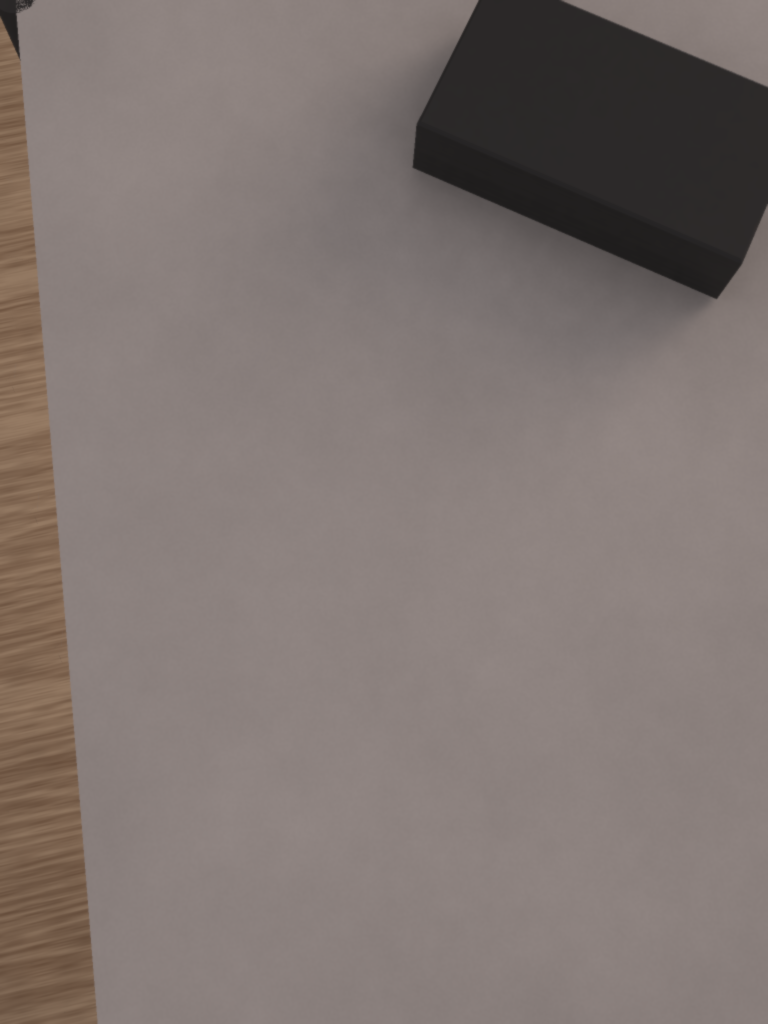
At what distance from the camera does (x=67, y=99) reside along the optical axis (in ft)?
1.09

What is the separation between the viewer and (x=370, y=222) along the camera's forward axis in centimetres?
32.6

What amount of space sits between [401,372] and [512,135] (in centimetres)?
6.2

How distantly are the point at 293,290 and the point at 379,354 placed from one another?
1.06 inches

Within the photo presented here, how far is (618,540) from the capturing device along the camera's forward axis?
0.31m

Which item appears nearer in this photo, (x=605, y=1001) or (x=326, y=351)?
(x=605, y=1001)

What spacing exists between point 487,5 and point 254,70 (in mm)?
63

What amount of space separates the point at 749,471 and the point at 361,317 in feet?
0.33

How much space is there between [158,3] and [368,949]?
0.24 meters

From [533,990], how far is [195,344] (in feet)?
0.56

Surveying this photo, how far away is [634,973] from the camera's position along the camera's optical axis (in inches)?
11.36

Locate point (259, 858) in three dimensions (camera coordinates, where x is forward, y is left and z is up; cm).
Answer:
(29.2, 2.8, -7.8)

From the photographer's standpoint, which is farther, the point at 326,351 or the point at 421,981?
the point at 326,351

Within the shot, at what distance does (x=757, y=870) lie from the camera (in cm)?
29.4

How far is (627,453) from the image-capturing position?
314 mm

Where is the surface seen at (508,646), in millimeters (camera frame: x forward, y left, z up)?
(304, -29, -31)

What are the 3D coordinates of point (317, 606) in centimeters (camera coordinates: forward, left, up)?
(30.5, 1.6, -2.2)

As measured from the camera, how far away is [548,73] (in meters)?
0.31

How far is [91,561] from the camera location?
30.6cm

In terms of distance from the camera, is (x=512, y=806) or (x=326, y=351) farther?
(x=326, y=351)

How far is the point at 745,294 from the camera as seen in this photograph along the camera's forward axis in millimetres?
324
